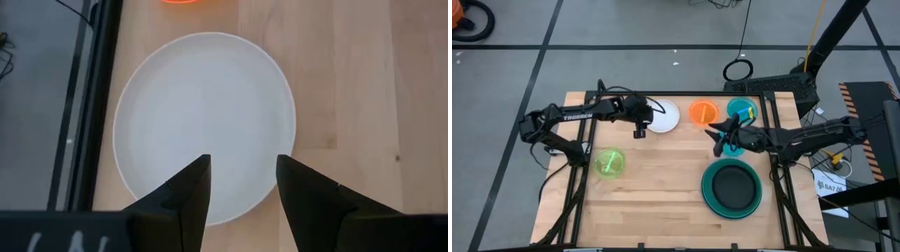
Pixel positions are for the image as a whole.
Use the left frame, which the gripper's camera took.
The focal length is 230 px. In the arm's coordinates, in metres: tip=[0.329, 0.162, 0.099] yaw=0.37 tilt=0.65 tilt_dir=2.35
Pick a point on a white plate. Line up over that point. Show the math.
White plate: pixel (204, 126)
Going straight down, the gripper lands at: (270, 174)
Gap right in the picture ~ -0.064 m
Gap up in the picture ~ 0.050 m
Picture right, in the arm's axes = (cos(yaw), sin(yaw)) = (cos(0.37), sin(0.37)) = (0.932, 0.362)
Picture up, in the arm's axes = (-sin(yaw), cos(yaw)) = (-0.362, 0.932)
Move = gap right * picture right + gap up * picture up = -0.064 * (0.932, 0.362) + 0.050 * (-0.362, 0.932) = (-0.078, 0.023) m
Target = tip + move = (0.329, 0.162) + (-0.078, 0.023) = (0.251, 0.185) m
Distance to move = sqrt((-0.078)**2 + 0.023**2) = 0.081 m
Lined up before the move (within 0.02 m)? 0.081 >= 0.02, so no
